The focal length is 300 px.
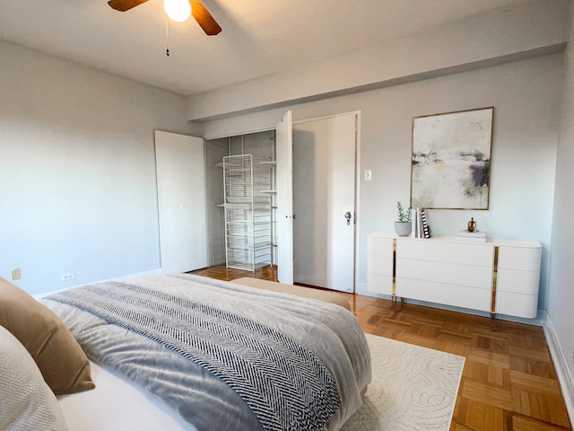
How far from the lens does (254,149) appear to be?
16.3 feet

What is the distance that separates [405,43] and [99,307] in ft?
10.3

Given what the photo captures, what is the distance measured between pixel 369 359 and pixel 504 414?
76cm

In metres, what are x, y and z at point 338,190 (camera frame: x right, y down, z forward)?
(0.60, -0.29, 3.46)

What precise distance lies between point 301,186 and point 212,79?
1765 mm

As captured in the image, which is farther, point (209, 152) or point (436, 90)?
point (209, 152)

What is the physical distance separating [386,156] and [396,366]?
6.64ft

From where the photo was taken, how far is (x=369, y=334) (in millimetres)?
2404

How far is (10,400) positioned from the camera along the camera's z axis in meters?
0.60

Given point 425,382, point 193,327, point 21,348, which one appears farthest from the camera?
point 425,382

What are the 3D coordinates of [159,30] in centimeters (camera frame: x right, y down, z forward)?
(-113, -163, 262)

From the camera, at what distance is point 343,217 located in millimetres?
3443

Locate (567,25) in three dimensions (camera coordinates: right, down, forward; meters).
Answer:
(2.04, -1.38, 2.16)

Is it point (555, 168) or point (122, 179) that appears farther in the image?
point (122, 179)

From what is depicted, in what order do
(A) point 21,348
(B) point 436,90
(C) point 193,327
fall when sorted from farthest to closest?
(B) point 436,90 → (C) point 193,327 → (A) point 21,348

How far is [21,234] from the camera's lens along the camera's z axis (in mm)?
2883

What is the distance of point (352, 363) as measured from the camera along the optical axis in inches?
51.1

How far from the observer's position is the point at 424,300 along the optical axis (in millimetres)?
2711

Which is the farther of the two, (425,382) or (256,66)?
(256,66)

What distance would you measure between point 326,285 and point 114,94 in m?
3.44

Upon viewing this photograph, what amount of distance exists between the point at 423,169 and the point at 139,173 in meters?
3.38

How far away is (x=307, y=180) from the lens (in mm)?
3680

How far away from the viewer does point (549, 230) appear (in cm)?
246
